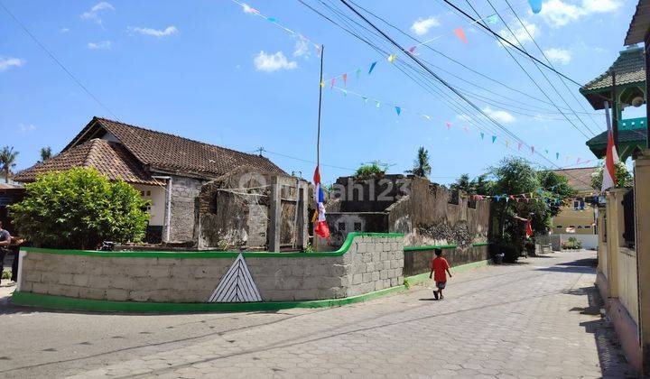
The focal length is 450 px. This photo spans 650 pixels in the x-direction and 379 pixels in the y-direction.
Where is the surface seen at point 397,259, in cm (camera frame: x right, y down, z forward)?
(219, 211, 1346)

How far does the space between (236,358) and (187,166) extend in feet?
50.5

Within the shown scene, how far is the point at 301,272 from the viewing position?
9.92 meters

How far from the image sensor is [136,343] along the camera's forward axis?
6762 millimetres

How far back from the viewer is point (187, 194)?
19578 millimetres

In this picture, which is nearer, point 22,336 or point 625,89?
point 22,336

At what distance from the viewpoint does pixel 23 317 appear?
8.79 m

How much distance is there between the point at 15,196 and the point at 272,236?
11586 millimetres

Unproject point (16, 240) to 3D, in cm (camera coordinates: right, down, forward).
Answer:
(-886, 147, 1281)

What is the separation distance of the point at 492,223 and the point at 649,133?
21.2 m

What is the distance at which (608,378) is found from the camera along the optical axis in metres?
5.34

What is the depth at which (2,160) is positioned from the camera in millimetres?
61469

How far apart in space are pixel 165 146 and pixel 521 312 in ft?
58.3

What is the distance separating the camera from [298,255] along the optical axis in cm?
988

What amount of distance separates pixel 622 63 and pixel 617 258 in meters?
16.1

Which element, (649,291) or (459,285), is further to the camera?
(459,285)

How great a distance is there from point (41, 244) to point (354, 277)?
24.0 feet

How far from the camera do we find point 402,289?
536 inches

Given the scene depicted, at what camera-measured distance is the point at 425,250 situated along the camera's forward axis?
16391mm

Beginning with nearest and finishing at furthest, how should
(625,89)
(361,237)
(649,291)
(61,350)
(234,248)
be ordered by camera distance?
(649,291) < (61,350) < (361,237) < (234,248) < (625,89)

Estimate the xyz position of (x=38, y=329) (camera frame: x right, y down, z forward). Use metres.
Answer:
(-4.95, 2.43, 7.70)

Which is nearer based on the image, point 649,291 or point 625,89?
point 649,291

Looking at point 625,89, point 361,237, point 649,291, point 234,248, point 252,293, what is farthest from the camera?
point 625,89
